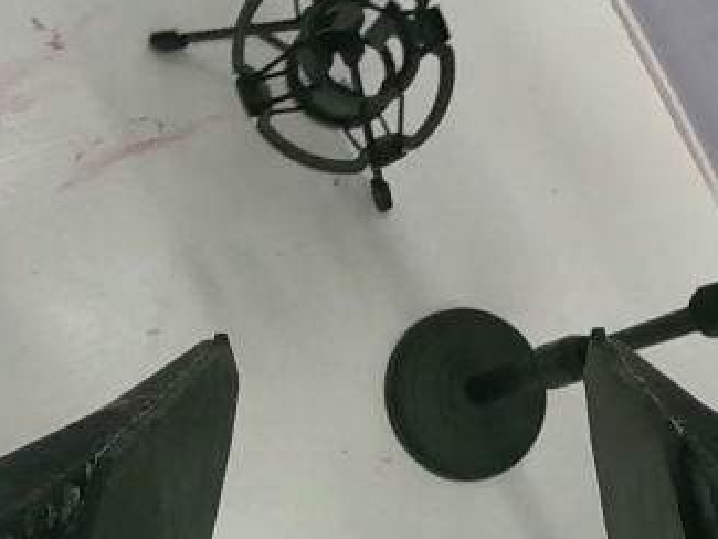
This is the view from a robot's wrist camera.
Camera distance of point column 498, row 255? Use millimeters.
598 mm

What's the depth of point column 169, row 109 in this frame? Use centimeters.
55.1 cm

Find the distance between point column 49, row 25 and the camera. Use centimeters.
54.1 cm

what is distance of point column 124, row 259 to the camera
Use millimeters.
520 mm

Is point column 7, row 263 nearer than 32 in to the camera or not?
yes

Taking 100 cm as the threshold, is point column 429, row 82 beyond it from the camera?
no

